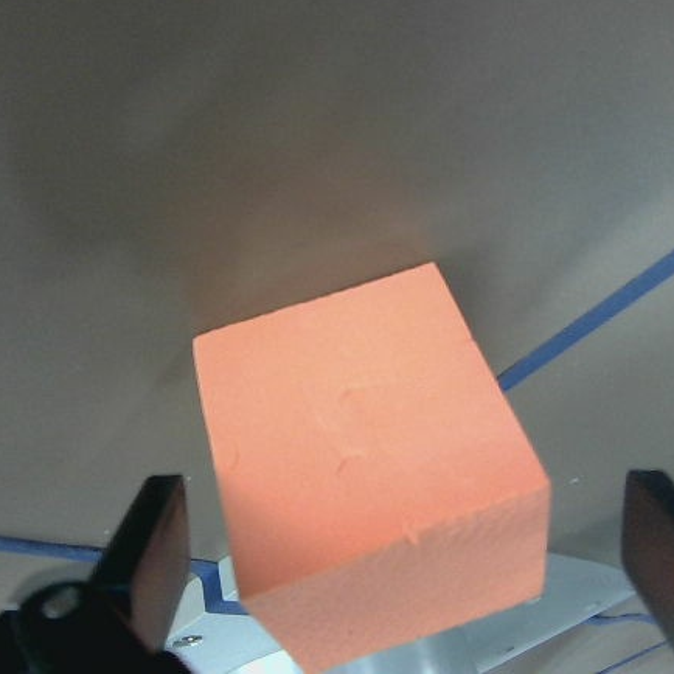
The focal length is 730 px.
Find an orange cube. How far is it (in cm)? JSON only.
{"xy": [387, 488], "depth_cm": 13.8}
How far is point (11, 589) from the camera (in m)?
0.250
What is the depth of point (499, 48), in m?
0.137
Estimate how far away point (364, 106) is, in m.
0.139
